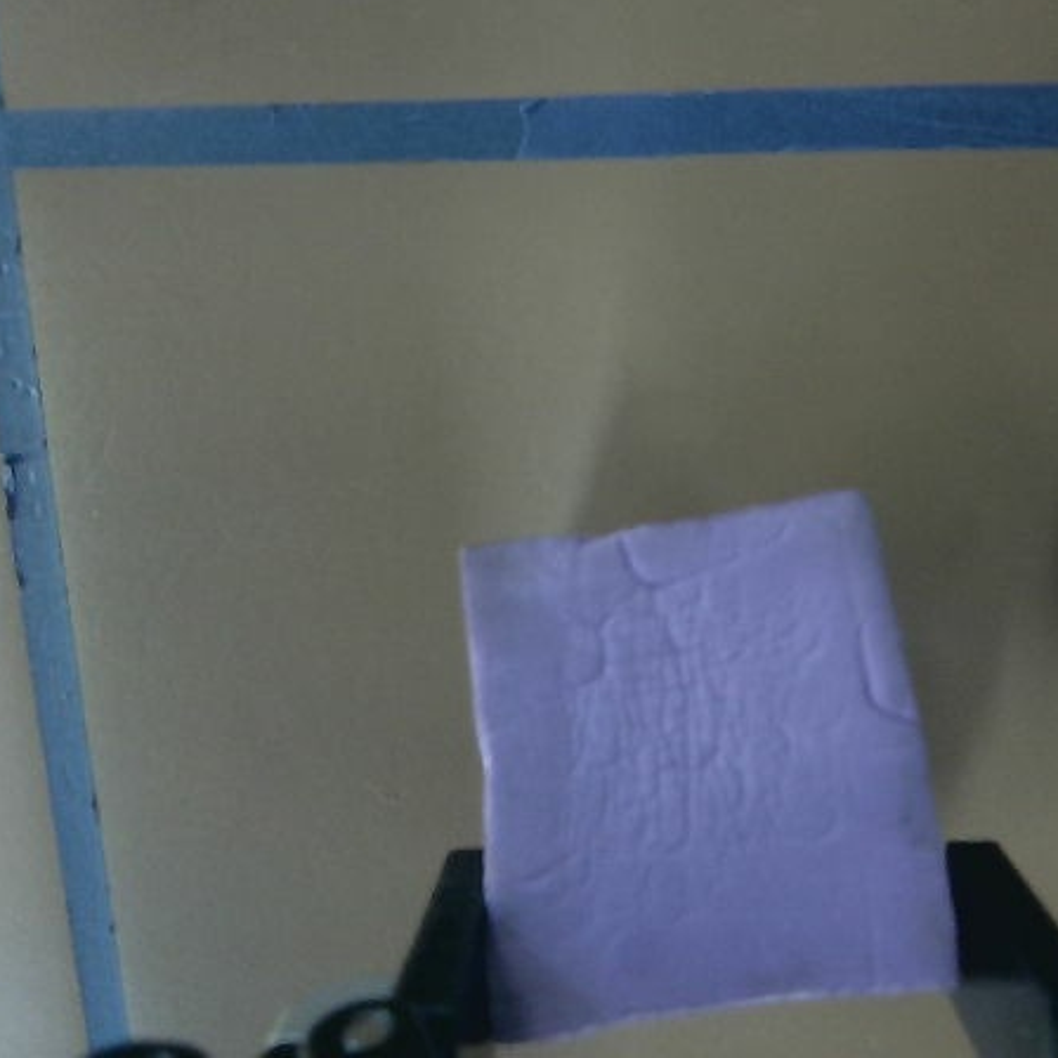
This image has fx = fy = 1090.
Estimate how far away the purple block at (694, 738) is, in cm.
14.1
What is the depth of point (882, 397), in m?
0.189
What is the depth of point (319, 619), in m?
0.209
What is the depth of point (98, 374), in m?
0.200
